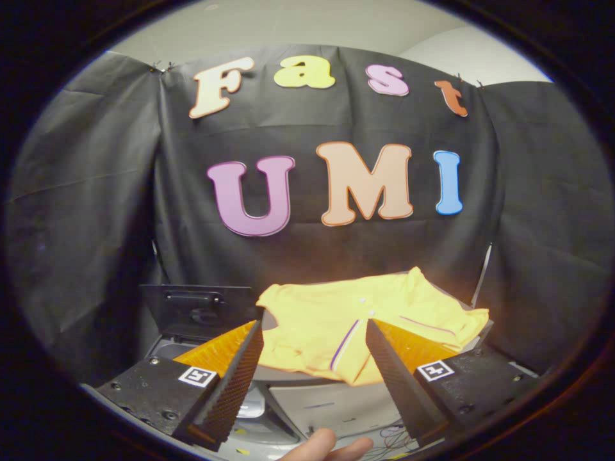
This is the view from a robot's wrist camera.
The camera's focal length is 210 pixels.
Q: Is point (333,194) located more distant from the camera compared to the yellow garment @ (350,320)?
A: Yes
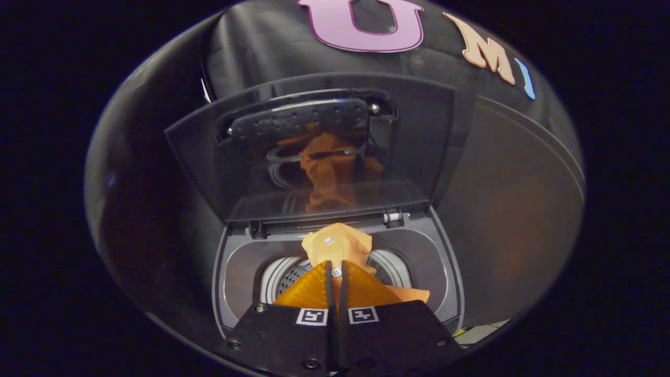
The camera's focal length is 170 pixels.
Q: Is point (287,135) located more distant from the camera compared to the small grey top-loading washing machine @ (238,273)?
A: No
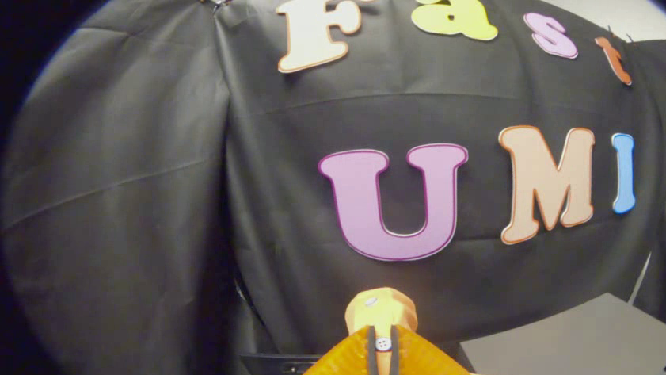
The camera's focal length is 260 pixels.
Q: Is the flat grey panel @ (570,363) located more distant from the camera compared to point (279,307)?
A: No
